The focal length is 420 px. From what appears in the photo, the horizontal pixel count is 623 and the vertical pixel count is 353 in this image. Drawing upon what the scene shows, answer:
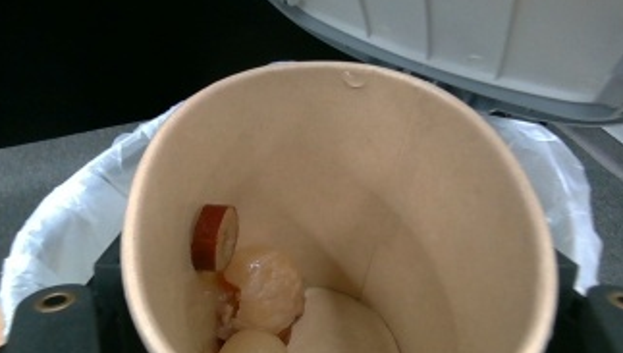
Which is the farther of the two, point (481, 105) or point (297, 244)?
point (481, 105)

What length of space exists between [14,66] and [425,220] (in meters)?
1.073

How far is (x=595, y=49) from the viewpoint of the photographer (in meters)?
0.142

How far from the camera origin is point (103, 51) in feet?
2.983

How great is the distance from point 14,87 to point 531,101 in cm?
111.5

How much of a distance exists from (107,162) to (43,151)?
4.849 ft

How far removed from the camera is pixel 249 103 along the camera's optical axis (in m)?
0.102

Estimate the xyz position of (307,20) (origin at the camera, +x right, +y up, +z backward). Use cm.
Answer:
(-0.3, 8.3, -22.5)

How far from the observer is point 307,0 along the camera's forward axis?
21.5 cm

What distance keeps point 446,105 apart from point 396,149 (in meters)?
0.022

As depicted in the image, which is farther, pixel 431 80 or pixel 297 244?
pixel 431 80

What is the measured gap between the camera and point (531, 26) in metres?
0.150

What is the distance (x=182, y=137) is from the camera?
0.279 feet

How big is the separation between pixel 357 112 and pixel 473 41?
0.090m

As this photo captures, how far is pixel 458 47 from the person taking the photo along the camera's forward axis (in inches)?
7.21

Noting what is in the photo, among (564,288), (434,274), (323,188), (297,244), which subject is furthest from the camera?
(297,244)

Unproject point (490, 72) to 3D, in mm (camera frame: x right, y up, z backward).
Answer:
(75, 44, -184)

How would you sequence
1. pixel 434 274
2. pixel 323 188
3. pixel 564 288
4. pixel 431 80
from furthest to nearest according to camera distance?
pixel 431 80, pixel 323 188, pixel 434 274, pixel 564 288

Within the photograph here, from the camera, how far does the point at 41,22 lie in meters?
0.817

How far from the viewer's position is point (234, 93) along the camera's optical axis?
95 millimetres

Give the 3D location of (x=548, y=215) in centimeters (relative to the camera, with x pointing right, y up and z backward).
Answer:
(9.5, -1.6, -17.5)

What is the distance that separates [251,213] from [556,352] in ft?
0.300

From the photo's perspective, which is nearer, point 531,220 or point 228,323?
point 531,220
